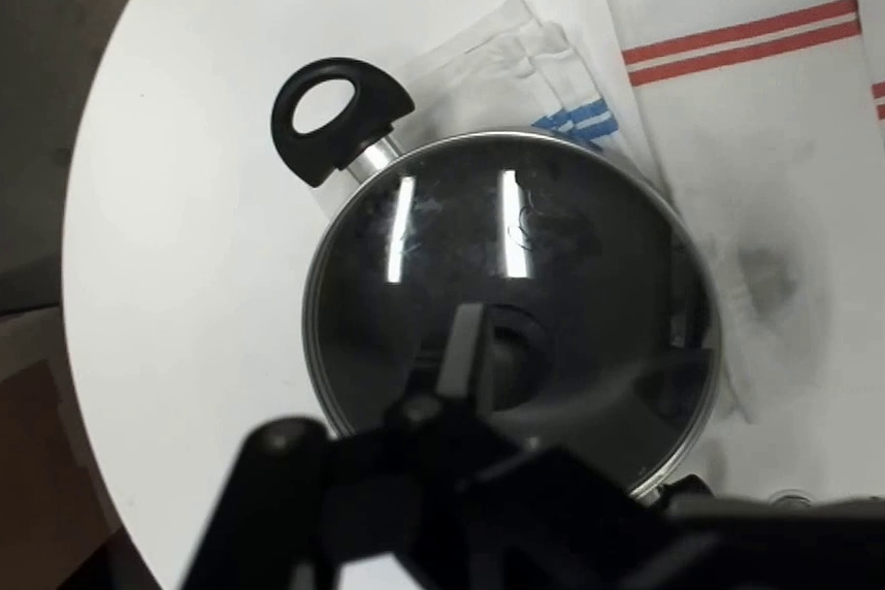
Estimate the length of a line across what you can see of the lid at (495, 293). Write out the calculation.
Physical span ≈ 23.9 cm
Edges: (316, 258), (716, 337)
Span in pixels = √((716 - 316)² + (337 - 258)²) = 408 px
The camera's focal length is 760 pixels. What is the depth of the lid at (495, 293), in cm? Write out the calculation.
Distance = focal length × physical span / span in pixels = 760 × 23.9 / 408 = 44.5 cm
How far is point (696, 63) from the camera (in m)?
0.497
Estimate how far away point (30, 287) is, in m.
1.479
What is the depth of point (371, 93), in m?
0.419
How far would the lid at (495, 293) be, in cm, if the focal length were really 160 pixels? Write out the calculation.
Distance = focal length × physical span / span in pixels = 160 × 23.9 / 408 = 9.4 cm
